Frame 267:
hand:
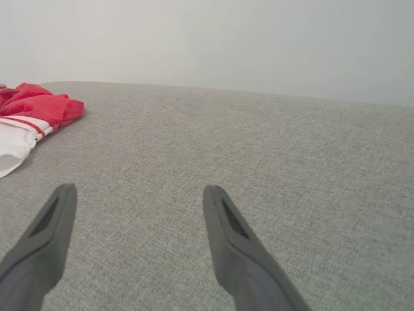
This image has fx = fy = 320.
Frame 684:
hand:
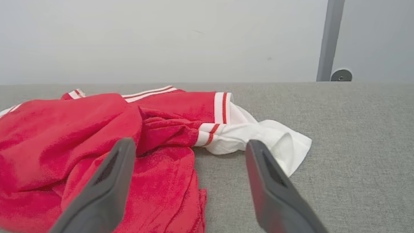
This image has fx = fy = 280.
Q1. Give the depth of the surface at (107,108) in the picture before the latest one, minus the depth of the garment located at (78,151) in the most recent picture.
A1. 9.4 cm

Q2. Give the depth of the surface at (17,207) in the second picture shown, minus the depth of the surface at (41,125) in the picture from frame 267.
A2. -3.9 cm

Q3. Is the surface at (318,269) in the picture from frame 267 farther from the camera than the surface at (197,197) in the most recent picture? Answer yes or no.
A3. no

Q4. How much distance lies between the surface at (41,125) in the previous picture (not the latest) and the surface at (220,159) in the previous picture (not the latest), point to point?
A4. 17.7 cm

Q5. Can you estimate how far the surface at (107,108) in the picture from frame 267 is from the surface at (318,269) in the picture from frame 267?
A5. 25.6 cm

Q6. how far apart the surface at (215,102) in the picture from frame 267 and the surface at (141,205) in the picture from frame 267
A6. 14.4 cm

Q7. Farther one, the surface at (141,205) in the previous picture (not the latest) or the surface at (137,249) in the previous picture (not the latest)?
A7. the surface at (141,205) in the previous picture (not the latest)

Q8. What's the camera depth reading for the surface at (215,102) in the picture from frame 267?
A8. 29.4 cm

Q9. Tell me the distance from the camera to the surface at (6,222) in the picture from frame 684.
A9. 22.7 cm

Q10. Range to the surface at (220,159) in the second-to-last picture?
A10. 21.0 cm

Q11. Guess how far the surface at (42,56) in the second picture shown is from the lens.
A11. 66.9 cm

